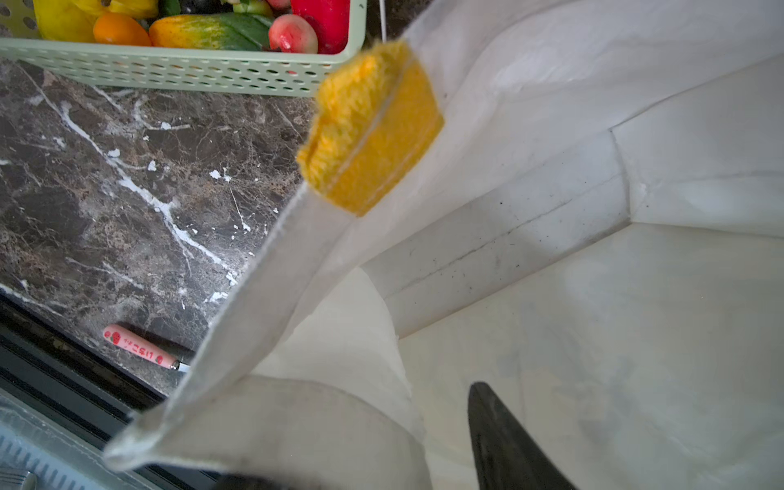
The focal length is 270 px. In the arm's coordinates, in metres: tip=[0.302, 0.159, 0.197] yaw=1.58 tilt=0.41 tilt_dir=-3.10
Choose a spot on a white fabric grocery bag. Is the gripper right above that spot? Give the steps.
White fabric grocery bag: at (292, 405)
Going straight down, the gripper lands at: (390, 284)
Error right in the picture ≈ -0.024 m
Error up in the picture ≈ 0.014 m (measured in the arm's xy plane; from this camera angle, the point appears below the landing spot)
Picture right, in the arm's axes = (cos(yaw), sin(yaw)) = (cos(1.58), sin(1.58)) = (-0.009, 1.000)
Picture up, in the arm's axes = (-sin(yaw), cos(yaw)) = (-1.000, -0.009)
Move = error right · picture right + error up · picture up = -0.024 · (-0.009, 1.000) + 0.014 · (-1.000, -0.009) = (-0.014, -0.024) m
Goal = tip + move = (0.302, 0.159) + (-0.014, -0.024) = (0.288, 0.135) m
Distance to move = √((-0.014)² + (-0.024)²) = 0.028 m
Lined up (within 0.02 m)? 0.028 ≥ 0.02, so no
